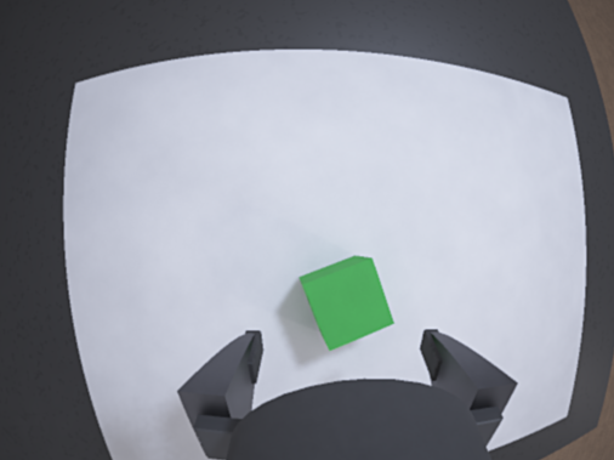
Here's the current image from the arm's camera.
Of pixel [551, 330] and the block, the manipulator's fingertips sit nearer to the block.
Getting the TCP in line with pixel [539, 54] takes 0.212 metres right and 0.182 metres up.
The lateral offset of pixel [385, 336] from the gripper fingertips is 0.034 metres right.
In the gripper's forward direction, the gap from the tips to pixel [385, 336] measures 0.067 metres.
